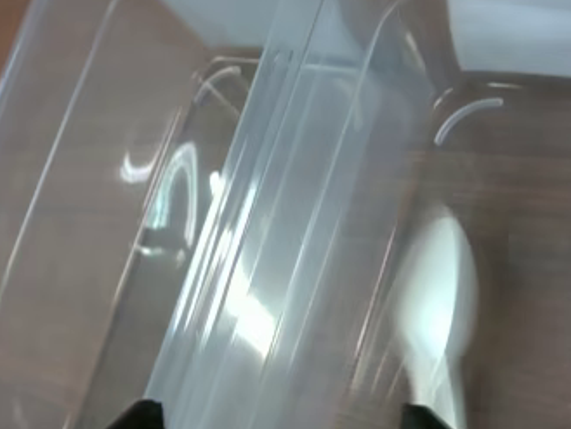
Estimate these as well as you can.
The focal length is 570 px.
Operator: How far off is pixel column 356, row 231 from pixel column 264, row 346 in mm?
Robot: 66 mm
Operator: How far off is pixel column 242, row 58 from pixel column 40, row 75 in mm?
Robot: 105 mm
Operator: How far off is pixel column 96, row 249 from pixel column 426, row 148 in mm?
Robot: 192 mm
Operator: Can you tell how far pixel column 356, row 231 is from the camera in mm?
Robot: 252 mm
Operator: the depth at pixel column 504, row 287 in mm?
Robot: 218 mm
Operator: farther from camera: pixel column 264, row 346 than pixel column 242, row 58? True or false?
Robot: False
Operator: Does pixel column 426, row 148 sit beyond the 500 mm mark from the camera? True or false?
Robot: False
